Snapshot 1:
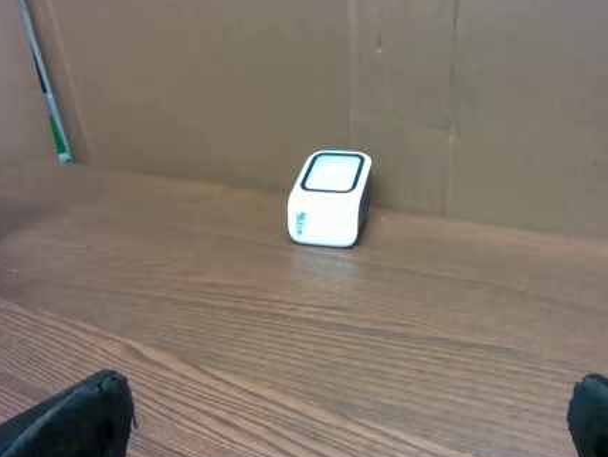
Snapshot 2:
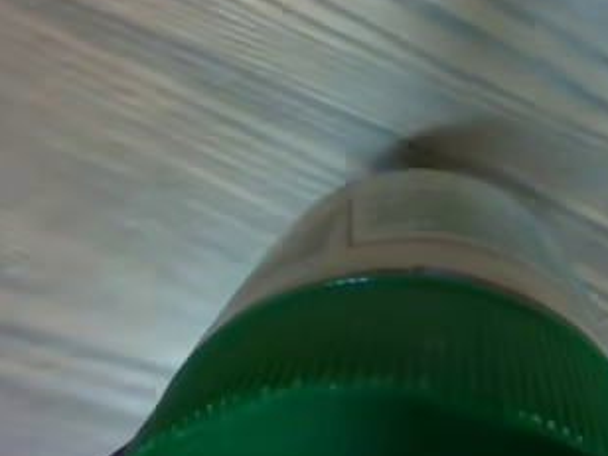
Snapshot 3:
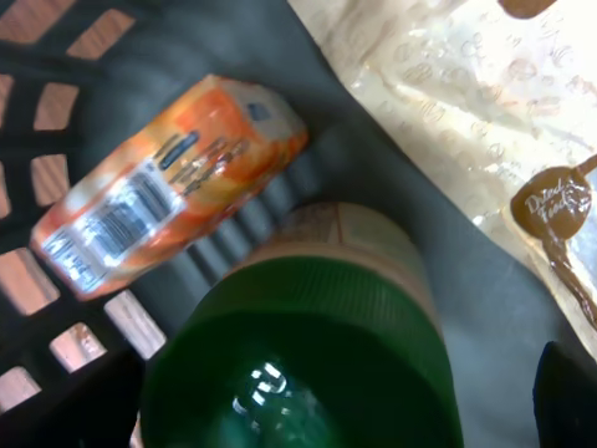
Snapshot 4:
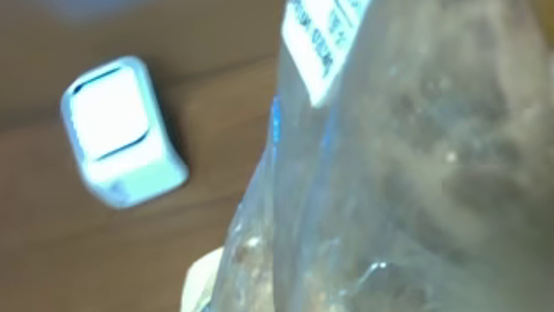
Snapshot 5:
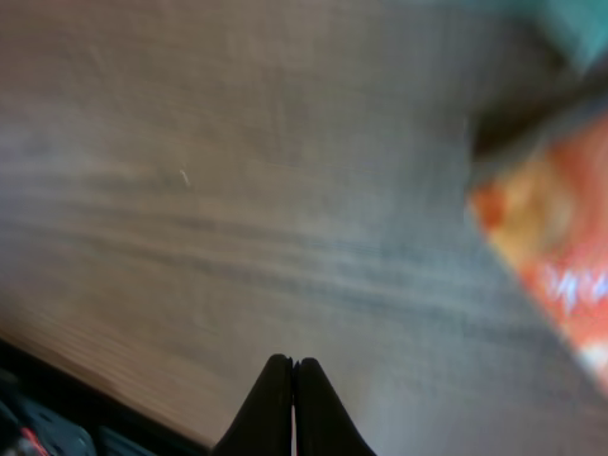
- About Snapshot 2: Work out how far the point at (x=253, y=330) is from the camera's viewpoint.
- 6.6 cm.
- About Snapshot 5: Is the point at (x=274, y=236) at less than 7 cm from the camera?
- no
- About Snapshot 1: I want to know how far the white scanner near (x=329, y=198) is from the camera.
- The white scanner near (x=329, y=198) sits about 56.2 cm away.
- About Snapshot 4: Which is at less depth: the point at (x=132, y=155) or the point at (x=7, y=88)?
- The point at (x=132, y=155) is the nearer one.
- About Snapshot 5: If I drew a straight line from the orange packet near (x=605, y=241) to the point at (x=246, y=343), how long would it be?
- Around 16.5 cm.
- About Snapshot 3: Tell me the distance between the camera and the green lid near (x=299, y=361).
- That's 7.1 cm.
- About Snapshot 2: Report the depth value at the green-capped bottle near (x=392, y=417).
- The depth is 5.3 cm.
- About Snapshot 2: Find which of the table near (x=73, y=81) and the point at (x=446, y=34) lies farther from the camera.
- My answer is the table near (x=73, y=81).
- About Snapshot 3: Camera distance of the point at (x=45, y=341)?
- 12.5 cm, roughly.
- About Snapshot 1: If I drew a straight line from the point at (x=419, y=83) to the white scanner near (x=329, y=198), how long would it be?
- They're about 19.5 cm apart.
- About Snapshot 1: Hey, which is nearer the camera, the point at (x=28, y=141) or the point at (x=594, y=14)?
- The closer one is the point at (x=594, y=14).
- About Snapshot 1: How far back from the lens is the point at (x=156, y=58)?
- Around 80.0 cm.
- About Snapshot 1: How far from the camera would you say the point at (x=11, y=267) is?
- Approximately 59.0 cm.
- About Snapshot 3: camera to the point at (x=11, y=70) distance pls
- Maybe 11.4 cm.
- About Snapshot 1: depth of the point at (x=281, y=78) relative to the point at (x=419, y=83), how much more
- Around 10.6 cm, I think.
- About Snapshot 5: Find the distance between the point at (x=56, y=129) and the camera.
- Close to 19.5 cm.
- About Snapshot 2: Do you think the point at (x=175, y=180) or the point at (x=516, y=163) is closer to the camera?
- It looks like the point at (x=516, y=163) is nearer.
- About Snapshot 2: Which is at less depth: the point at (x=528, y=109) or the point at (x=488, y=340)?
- Closer: the point at (x=488, y=340)
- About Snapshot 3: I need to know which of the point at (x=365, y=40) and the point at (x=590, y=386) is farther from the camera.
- Probably the point at (x=365, y=40).
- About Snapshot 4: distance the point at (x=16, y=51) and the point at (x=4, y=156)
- About 15.1 cm apart.
